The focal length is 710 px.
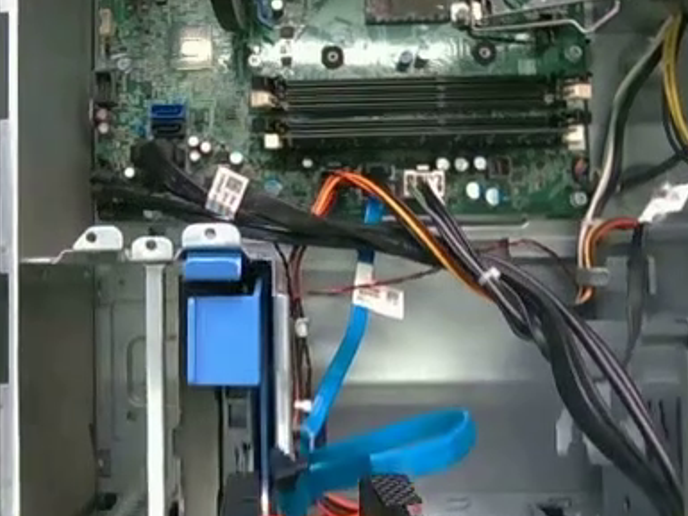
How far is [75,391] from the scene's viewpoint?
31.7cm

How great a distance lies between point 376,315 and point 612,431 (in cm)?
14.5

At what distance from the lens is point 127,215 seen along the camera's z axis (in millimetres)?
342

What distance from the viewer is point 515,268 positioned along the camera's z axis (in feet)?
1.01

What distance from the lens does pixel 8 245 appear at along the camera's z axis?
19.5cm

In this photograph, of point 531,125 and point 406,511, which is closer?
point 406,511

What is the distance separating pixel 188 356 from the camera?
20.7cm

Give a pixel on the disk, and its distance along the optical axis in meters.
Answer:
[227,332], 0.209 meters

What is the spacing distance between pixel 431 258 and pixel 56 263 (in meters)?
0.16

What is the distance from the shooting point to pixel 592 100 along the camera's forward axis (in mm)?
366

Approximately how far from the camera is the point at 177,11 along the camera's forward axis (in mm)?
348

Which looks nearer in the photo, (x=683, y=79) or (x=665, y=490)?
(x=665, y=490)

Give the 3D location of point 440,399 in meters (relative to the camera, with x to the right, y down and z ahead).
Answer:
(0.048, 0.072, 0.373)

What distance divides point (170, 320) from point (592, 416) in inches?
5.72

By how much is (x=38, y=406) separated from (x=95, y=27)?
0.631 ft

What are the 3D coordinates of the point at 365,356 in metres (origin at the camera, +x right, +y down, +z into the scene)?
(0.010, 0.050, 0.371)

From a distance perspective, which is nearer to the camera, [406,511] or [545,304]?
[406,511]

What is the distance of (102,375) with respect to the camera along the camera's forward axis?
358 millimetres
